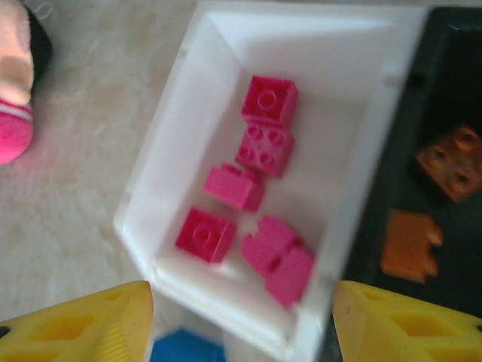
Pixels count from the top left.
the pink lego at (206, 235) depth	204 millimeters
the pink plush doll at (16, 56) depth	295 millimeters
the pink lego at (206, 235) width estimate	36 millimeters
